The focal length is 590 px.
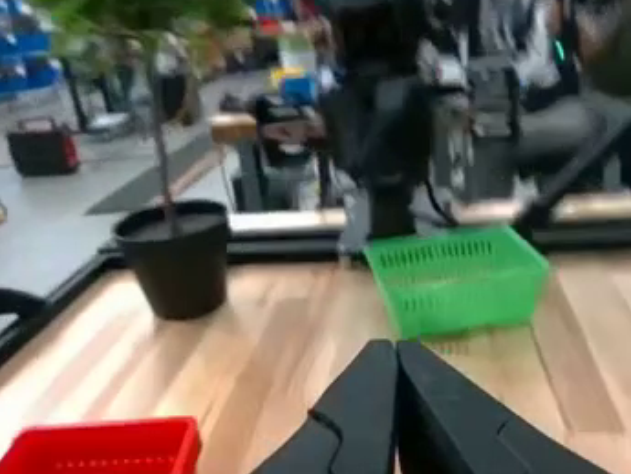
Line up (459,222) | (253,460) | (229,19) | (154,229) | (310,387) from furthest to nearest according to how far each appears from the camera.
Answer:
(459,222)
(154,229)
(229,19)
(310,387)
(253,460)

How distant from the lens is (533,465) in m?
0.06

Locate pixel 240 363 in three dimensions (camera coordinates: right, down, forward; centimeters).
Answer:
(-6.9, 11.8, 55.3)

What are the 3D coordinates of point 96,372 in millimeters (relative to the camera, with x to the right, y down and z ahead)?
(-208, 130, 570)

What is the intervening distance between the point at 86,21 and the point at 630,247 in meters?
0.62

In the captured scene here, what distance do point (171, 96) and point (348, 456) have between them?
210.03 inches

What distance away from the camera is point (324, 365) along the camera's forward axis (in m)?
0.53

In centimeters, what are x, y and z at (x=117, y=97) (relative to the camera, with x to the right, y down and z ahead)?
(-170.6, -120.2, 530.4)

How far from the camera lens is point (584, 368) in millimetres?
479

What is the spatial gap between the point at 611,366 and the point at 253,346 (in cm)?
32.5

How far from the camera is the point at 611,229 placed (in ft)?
2.27

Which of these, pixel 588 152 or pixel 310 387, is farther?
pixel 588 152

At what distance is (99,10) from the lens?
512mm

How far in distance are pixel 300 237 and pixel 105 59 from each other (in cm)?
32.5

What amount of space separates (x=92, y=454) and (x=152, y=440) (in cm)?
4.2

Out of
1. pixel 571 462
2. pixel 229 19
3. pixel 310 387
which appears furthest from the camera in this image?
pixel 229 19

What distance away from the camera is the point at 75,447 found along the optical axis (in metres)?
0.37

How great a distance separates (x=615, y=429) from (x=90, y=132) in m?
5.08

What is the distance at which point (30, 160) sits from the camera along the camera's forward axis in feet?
14.15

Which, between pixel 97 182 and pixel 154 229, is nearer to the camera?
pixel 154 229

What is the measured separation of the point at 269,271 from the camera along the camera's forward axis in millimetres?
737

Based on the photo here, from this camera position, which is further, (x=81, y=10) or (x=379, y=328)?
(x=379, y=328)

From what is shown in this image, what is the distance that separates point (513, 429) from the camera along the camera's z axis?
68mm
